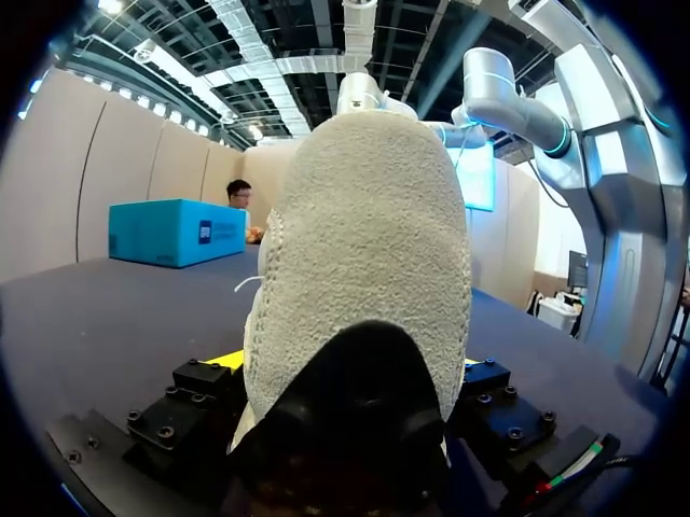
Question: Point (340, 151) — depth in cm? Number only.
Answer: 7

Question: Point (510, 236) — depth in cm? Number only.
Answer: 211

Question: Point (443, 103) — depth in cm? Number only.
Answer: 328

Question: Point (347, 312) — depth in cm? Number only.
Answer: 6

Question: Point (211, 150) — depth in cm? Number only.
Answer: 210

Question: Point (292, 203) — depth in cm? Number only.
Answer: 7

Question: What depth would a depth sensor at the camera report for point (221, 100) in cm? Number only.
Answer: 344

